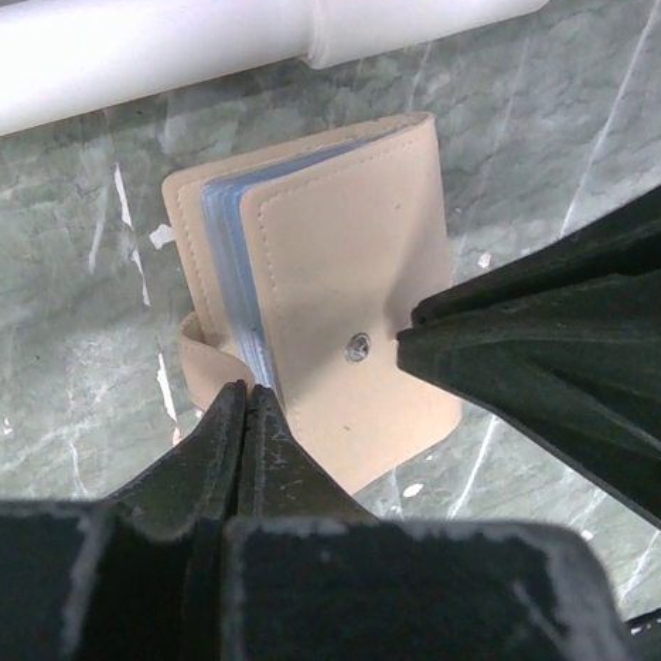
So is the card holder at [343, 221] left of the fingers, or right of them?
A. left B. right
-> B.
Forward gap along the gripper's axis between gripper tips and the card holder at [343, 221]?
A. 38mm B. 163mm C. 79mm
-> A.
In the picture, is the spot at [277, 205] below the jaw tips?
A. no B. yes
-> A.
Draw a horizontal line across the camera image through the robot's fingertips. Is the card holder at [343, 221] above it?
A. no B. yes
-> B.
